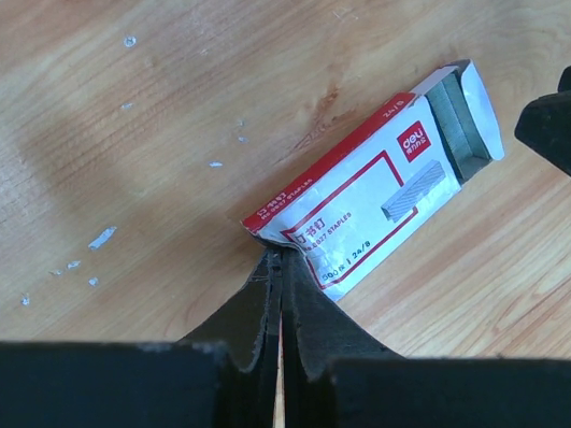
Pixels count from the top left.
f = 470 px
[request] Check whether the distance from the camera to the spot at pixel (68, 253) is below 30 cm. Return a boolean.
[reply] true
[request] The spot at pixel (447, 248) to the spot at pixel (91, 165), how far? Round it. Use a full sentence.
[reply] In the real scene, the spot at pixel (447, 248) and the spot at pixel (91, 165) are separated by 0.13 m, point to point.
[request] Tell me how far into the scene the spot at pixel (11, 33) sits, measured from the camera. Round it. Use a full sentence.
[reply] From where the picture was taken, the spot at pixel (11, 33) is about 0.11 m away.
